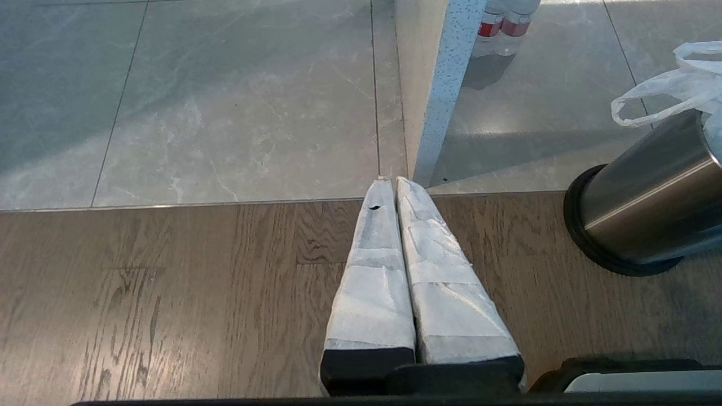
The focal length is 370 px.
<question>Which is more close to camera, the trash bag at 677,85 or the spot at 57,378?</question>
<answer>The trash bag at 677,85.</answer>
<question>Which one is more in the foreground, the steel bin at 649,203 or the spot at 209,142?</question>
<answer>The steel bin at 649,203.</answer>
<question>Can you tell how far the spot at 584,251 is from the camera? No need to be exact.</question>
<answer>Around 71 cm.</answer>
<question>50 cm — is the spot at 369,174 closer than that to the camera? Write 1 for yes and 0 for no.</question>
<answer>0</answer>
